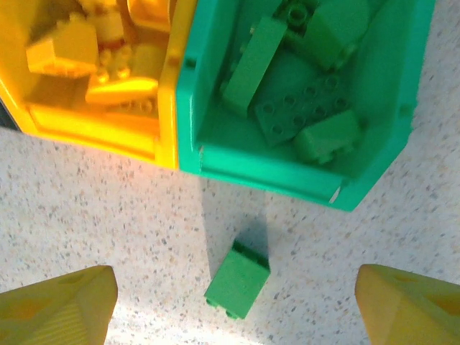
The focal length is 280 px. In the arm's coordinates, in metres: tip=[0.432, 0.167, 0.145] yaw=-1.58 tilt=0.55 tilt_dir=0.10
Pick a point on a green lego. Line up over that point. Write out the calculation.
Green lego: at (241, 276)
Going straight down, the gripper lands at: (245, 232)
Error right in the picture ≈ -0.002 m
Error up in the picture ≈ -0.025 m
Picture right, in the arm's axes = (cos(yaw), sin(yaw)) = (cos(-1.58), sin(-1.58)) = (-0.009, -1.000)
Picture up, in the arm's axes = (-sin(yaw), cos(yaw)) = (1.000, -0.009)
Move = error right × picture right + error up × picture up = -0.002 × (-0.009, -1.000) + (-0.025) × (1.000, -0.009) = (-0.025, 0.002) m
Target = tip + move = (0.432, 0.167) + (-0.025, 0.002) = (0.407, 0.169) m
Length of the move = √((-0.025)² + 0.002²) = 0.025 m
Already lined up (within 0.02 m)? 0.025 ≥ 0.02, so no
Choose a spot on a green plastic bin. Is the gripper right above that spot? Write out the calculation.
Green plastic bin: at (376, 82)
Going straight down, the gripper lands at: (245, 232)
Error right in the picture ≈ 0.082 m
Error up in the picture ≈ 0.097 m
Picture right, in the arm's axes = (cos(yaw), sin(yaw)) = (cos(-1.58), sin(-1.58)) = (-0.009, -1.000)
Picture up, in the arm's axes = (-sin(yaw), cos(yaw)) = (1.000, -0.009)
Move = error right × picture right + error up × picture up = 0.082 × (-0.009, -1.000) + 0.097 × (1.000, -0.009) = (0.096, -0.083) m
Target = tip + move = (0.432, 0.167) + (0.096, -0.083) = (0.528, 0.084) m
Length of the move = √(0.096² + (-0.083)²) = 0.127 m
Lined up (within 0.02 m)? 0.127 ≥ 0.02, so no
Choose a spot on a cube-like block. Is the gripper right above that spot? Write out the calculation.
Cube-like block: at (66, 53)
Going straight down, the gripper lands at: (245, 232)
Error right in the picture ≈ -0.108 m
Error up in the picture ≈ 0.118 m
Picture right, in the arm's axes = (cos(yaw), sin(yaw)) = (cos(-1.58), sin(-1.58)) = (-0.009, -1.000)
Picture up, in the arm's axes = (-sin(yaw), cos(yaw)) = (1.000, -0.009)
Move = error right × picture right + error up × picture up = -0.108 × (-0.009, -1.000) + 0.118 × (1.000, -0.009) = (0.119, 0.107) m
Target = tip + move = (0.432, 0.167) + (0.119, 0.107) = (0.551, 0.274) m
Length of the move = √(0.119² + 0.107²) = 0.160 m
Lined up (within 0.02 m)? 0.160 ≥ 0.02, so no
